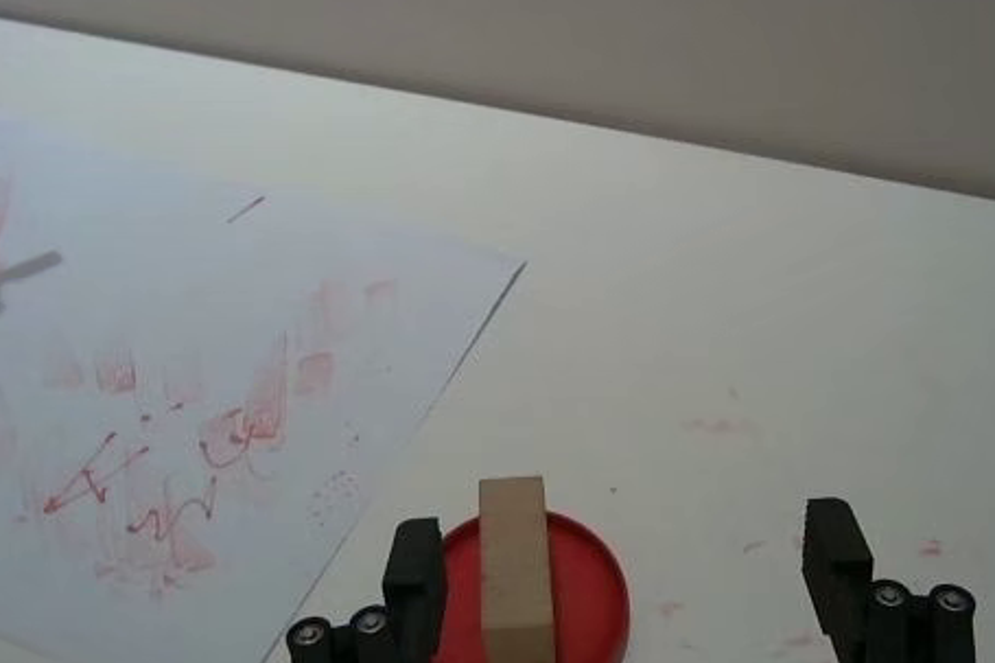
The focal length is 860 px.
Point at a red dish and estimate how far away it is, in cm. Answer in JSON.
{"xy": [584, 640], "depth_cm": 26.9}
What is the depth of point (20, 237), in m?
0.365
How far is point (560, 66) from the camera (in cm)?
44.7
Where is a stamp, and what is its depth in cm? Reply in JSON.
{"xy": [517, 570], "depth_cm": 24.4}
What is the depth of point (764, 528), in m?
0.300
